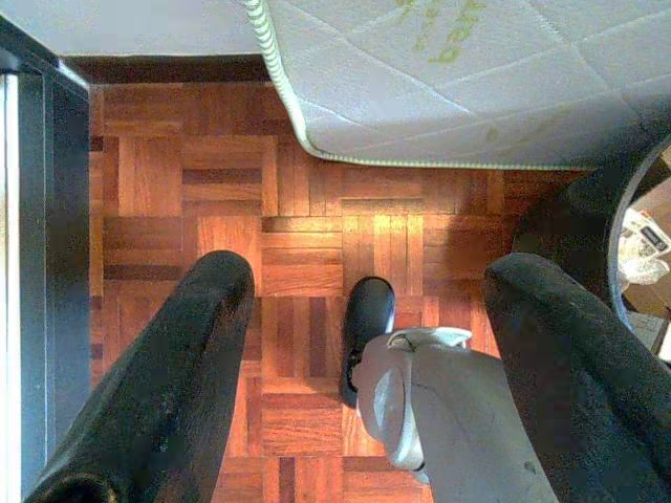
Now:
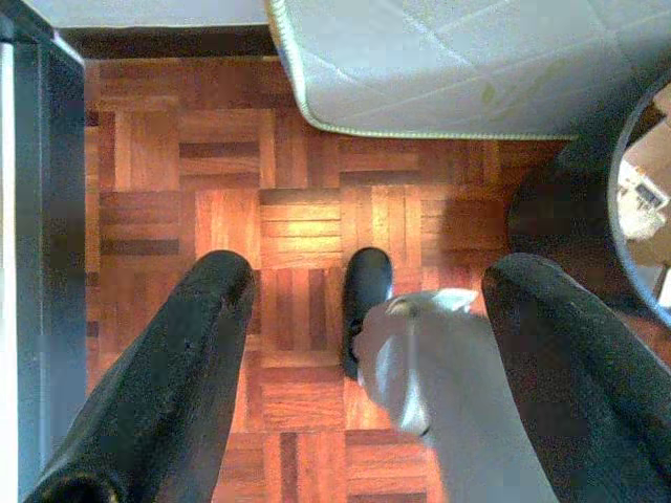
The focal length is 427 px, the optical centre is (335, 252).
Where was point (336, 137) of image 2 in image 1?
[338, 165]
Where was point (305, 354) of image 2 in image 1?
[304, 381]
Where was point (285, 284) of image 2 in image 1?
[286, 311]
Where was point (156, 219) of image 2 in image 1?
[159, 244]
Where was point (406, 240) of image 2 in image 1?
[408, 269]
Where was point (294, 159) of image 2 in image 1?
[296, 187]
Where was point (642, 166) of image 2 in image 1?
[648, 210]
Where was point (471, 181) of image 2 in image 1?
[474, 211]
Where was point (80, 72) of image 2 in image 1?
[84, 98]
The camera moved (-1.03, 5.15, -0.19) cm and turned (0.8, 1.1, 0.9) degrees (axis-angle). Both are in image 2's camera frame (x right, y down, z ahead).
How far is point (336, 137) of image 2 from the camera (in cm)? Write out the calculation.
Same point in image 1: (338, 165)
Lens distortion: small
With the camera's turn undone = (338, 165) rotated by (-0.8, -1.1, -0.9) degrees = (328, 171)
Parallax in y = 171 - 137 = 34 px
Pixels from centre = 171 - 252 = -81 px
Depth = (focal length * move down - pixels from centre * move ahead) / parallax = (427 * 5.15 - (-81) * (-0.19)) / 34 = (2199.05 - 15.39) / 34 = 2183.66 / 34 = 64.2 cm
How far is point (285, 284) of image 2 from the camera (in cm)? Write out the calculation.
Same point in image 1: (286, 311)
Lens distortion: small
With the camera's turn undone = (286, 311) rotated by (-0.8, -1.1, -0.9) degrees = (279, 318)
Parallax in y = 318 - 284 = 34 px
Pixels from centre = 318 - 252 = 66 px
Depth = (focal length * move down - pixels from centre * move ahead) / parallax = (427 * 5.15 - 66 * (-0.19)) / 34 = (2199.05 - (-12.54)) / 34 = 2211.59 / 34 = 65.0 cm
